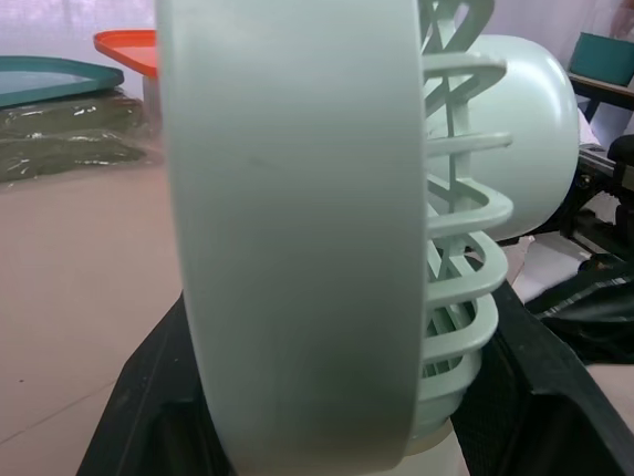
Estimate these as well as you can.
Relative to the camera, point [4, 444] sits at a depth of 0.197 m.
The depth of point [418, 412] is 0.066 m.
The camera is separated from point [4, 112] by 0.339 m.
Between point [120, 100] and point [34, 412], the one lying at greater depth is point [120, 100].
